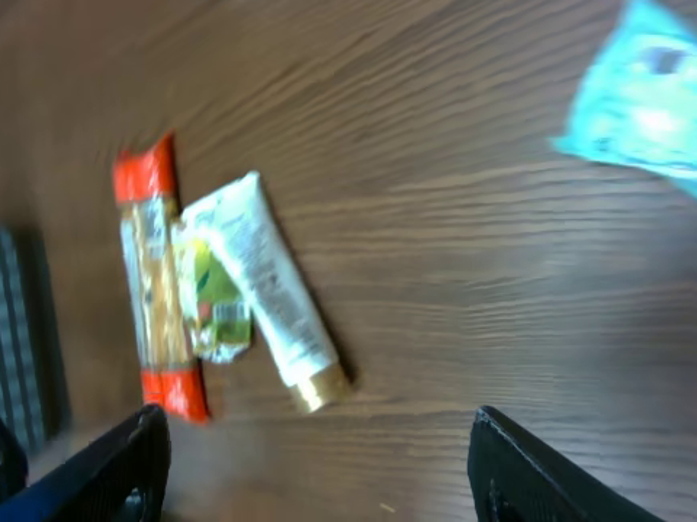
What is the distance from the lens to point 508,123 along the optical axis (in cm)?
30.9

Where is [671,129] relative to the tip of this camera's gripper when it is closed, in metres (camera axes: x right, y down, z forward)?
(0.167, -0.100, 0.148)

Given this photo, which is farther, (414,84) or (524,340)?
(414,84)

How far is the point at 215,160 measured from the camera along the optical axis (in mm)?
458

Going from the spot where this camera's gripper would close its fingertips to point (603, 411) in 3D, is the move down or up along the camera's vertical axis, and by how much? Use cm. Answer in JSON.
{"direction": "down", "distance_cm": 5.8}

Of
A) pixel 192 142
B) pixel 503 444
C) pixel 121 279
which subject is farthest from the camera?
pixel 121 279

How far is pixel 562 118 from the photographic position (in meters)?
0.29

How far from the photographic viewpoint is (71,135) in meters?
0.61

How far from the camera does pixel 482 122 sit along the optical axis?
12.51 inches

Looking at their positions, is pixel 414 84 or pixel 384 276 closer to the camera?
pixel 414 84

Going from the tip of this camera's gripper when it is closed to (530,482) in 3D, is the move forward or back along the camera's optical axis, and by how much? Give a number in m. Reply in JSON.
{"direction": "back", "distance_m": 0.024}

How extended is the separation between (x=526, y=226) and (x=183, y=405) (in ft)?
1.25

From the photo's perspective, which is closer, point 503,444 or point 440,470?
point 503,444

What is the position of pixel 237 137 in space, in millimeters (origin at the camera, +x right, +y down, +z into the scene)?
(-105, -117, 439)

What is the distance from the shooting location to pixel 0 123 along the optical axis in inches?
28.62

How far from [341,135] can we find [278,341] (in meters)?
0.17

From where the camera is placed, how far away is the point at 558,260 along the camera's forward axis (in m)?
0.30

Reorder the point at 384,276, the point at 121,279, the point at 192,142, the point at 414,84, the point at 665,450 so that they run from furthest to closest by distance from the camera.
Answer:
1. the point at 121,279
2. the point at 192,142
3. the point at 384,276
4. the point at 414,84
5. the point at 665,450

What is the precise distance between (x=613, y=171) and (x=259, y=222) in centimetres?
26.1

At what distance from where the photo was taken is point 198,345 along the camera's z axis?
434 millimetres

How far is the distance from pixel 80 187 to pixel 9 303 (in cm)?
19.6

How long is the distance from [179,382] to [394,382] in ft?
0.80

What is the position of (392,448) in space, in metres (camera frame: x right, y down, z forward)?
(0.035, 0.152, 0.384)

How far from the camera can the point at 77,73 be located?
581mm

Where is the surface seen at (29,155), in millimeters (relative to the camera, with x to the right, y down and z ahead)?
(-485, -160, 680)

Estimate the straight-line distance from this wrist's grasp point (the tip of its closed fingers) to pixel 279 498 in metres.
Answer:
0.42

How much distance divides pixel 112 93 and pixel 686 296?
0.59 metres
